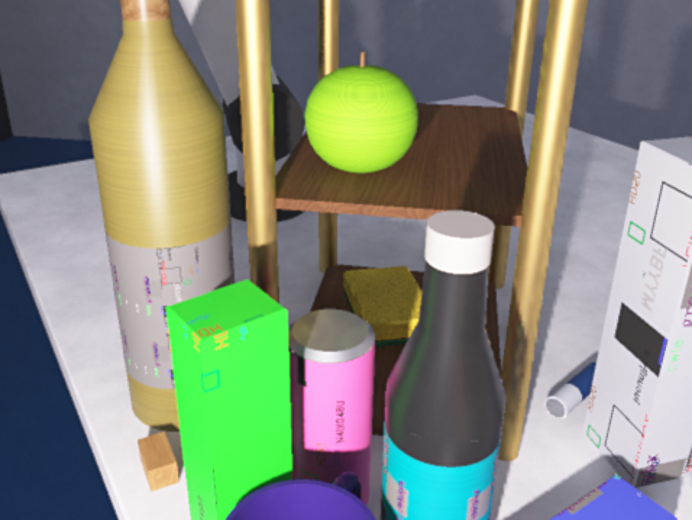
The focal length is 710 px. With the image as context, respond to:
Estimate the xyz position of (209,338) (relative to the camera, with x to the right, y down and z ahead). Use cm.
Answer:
(-6.2, 3.6, 32.3)

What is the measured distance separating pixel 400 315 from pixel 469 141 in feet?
0.54

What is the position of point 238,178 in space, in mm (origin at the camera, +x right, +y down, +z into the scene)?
(-135, -102, 881)

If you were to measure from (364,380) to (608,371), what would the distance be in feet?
0.63

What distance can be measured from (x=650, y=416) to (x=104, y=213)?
38.0 cm

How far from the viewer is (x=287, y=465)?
0.39m

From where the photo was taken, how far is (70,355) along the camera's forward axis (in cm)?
61.7

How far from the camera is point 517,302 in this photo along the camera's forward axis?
1.497 feet

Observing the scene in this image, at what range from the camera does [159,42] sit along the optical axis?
0.43m

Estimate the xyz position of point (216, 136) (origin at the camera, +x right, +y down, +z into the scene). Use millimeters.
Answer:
(-84, -80, 456)

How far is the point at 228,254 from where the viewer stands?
50.1 centimetres

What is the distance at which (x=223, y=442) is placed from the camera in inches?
13.91

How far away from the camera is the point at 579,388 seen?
0.56 metres

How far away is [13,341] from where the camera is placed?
2082 mm

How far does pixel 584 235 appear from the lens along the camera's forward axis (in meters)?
0.84
